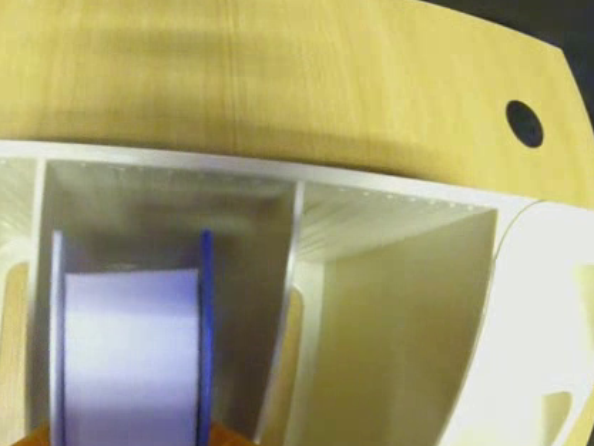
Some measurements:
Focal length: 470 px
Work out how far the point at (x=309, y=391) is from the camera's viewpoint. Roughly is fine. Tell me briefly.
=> Approximately 12 inches.
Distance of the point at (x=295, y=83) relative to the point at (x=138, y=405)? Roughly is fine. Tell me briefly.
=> ~13 inches
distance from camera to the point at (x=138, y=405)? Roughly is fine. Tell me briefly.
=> Close to 4 inches.
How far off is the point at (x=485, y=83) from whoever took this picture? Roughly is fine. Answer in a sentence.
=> It's roughly 17 inches from the lens.
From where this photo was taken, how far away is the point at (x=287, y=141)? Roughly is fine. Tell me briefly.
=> 14 inches or so.
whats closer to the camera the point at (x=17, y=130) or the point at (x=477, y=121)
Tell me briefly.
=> The point at (x=17, y=130), I think.
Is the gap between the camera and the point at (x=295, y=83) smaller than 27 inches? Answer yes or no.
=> Yes.
